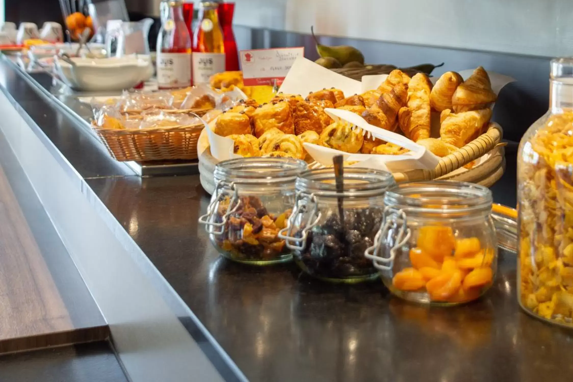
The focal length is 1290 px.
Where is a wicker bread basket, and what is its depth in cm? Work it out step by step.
Location: (442, 170)
Endpoints: (199, 170), (504, 161)
Span in the image = √((504 − 199)² + (170 − 161)²) = 305 px
Real span ≈ 44.2 cm
Depth = focal length × real span ÷ span in the image = 1290 × 44.2 ÷ 305 = 186.9 cm
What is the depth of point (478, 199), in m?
1.516
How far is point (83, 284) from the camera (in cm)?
221.4
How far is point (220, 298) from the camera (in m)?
1.539
